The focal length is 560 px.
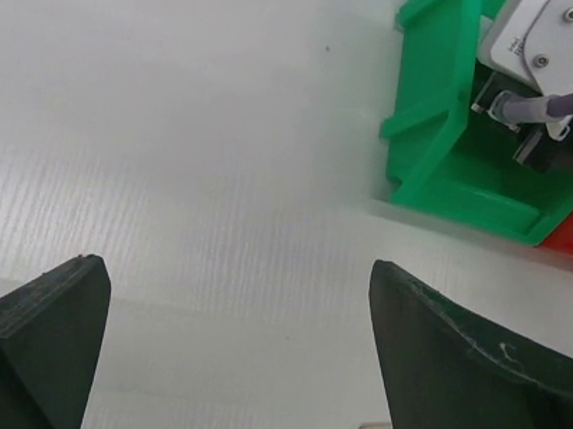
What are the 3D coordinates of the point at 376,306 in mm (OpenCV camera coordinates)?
(22, 23, 141)

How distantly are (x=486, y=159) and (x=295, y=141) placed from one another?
156mm

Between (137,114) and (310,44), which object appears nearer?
(137,114)

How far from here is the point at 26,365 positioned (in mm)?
95

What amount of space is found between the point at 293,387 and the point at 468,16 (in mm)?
242

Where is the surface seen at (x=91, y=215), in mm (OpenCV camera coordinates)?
(-106, 0, 298)

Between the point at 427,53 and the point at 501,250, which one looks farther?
the point at 501,250

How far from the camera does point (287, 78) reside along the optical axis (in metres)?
0.362

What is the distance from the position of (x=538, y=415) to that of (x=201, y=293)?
10.56 inches

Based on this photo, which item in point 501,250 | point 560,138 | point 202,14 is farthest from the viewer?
point 501,250

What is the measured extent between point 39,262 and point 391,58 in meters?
0.272

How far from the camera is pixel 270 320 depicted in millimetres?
333

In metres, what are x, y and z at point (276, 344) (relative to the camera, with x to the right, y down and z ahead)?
(-0.006, 0.077, 0.332)

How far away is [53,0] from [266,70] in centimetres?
13.3

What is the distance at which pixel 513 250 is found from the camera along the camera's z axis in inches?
16.61

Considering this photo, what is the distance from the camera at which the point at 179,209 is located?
31.9cm

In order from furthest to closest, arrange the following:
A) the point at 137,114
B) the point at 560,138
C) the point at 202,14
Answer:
1. the point at 202,14
2. the point at 137,114
3. the point at 560,138

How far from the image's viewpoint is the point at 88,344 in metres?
0.130

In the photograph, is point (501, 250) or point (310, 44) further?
point (501, 250)

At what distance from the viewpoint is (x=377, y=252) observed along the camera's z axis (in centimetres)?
37.1

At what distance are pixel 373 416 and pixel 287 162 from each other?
0.168 m

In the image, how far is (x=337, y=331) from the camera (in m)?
0.350

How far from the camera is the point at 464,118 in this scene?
31.6 cm
